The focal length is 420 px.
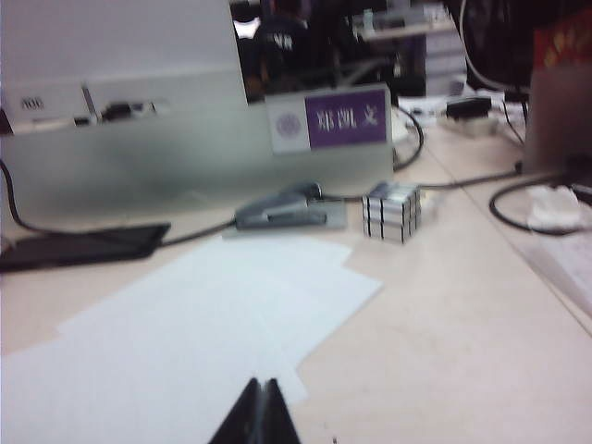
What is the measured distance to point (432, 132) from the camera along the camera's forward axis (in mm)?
956

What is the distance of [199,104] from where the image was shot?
0.785 metres

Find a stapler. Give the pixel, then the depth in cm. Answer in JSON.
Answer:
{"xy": [288, 210], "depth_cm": 62.2}

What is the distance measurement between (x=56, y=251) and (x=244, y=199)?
0.295 m

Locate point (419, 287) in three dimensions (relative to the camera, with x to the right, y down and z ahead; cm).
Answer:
(12.8, 7.2, 45.7)

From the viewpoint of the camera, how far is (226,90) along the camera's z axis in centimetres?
77.1

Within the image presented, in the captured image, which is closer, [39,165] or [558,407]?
[558,407]

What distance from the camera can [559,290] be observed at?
0.422 metres

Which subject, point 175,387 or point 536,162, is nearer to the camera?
point 175,387

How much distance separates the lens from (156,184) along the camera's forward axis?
0.712 m

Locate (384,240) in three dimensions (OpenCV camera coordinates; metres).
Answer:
(0.110, 0.027, 0.557)

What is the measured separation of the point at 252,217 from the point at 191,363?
0.888 ft

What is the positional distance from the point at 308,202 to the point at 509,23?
467mm

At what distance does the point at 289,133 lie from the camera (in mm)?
662

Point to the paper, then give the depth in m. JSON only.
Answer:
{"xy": [184, 324], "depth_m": 0.452}

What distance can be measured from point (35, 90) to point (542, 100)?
3.072ft

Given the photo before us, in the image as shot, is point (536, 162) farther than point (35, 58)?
No

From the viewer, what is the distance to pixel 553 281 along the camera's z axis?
0.437 m

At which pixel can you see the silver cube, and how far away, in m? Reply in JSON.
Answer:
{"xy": [392, 212], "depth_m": 0.536}

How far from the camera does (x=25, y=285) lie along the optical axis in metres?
0.574
